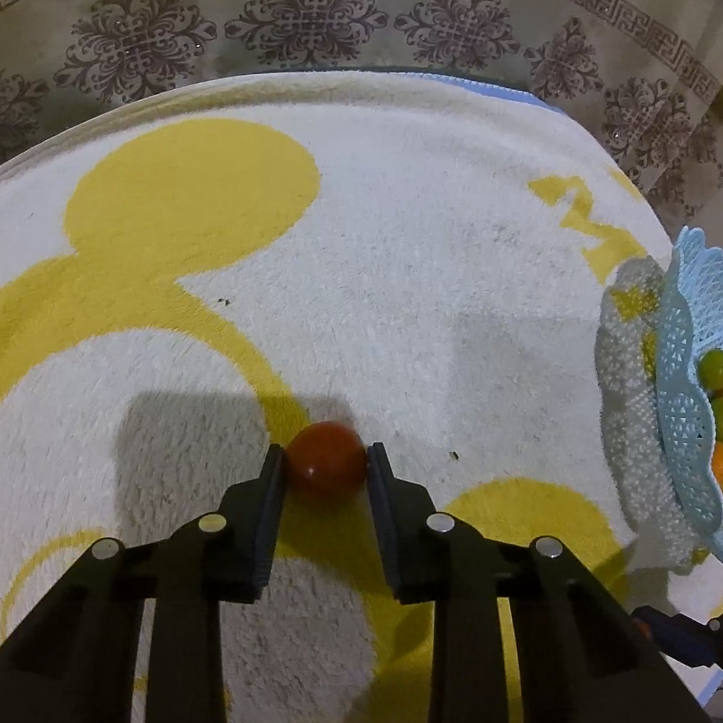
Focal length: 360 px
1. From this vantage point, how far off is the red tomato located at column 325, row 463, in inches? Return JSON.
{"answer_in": 4.3}
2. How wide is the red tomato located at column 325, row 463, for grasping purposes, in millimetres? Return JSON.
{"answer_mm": 26}
